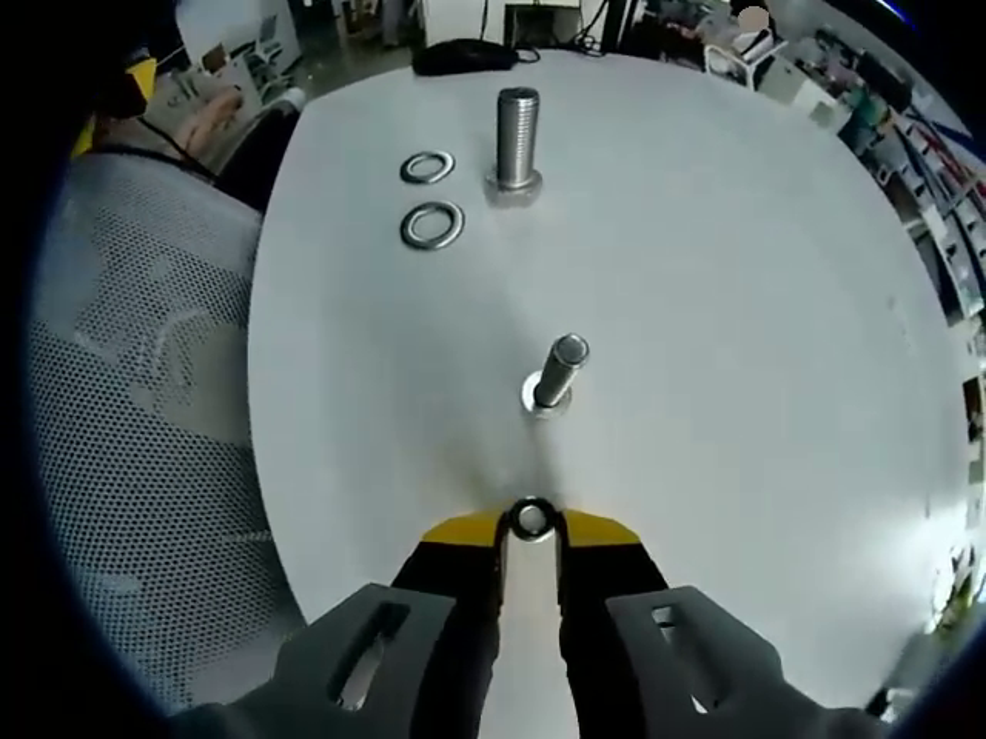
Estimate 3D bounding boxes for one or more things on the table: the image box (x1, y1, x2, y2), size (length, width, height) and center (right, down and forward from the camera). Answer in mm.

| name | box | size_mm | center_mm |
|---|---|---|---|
| silver metal bolt | [533, 334, 590, 408] | [10, 9, 62] | [19, 5, 106] |

